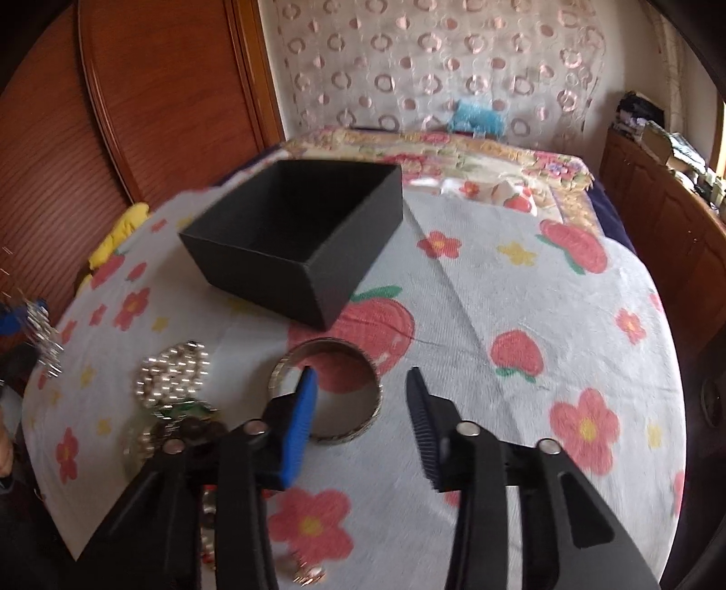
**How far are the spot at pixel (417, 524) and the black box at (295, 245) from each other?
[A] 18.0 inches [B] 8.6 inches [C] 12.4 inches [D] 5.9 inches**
[B] 8.6 inches

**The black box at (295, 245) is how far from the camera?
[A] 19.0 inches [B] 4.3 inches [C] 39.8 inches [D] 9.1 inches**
[D] 9.1 inches

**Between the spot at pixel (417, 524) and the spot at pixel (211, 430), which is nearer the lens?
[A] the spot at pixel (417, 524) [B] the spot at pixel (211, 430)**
[A] the spot at pixel (417, 524)

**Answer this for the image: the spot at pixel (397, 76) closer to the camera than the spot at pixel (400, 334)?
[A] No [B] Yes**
[A] No

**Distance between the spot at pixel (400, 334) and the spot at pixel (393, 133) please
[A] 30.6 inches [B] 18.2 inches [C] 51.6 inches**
[C] 51.6 inches

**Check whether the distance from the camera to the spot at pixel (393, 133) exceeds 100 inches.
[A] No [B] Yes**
[A] No

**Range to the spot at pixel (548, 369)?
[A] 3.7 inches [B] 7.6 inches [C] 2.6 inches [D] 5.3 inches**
[D] 5.3 inches

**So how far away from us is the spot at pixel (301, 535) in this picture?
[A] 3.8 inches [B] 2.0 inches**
[A] 3.8 inches

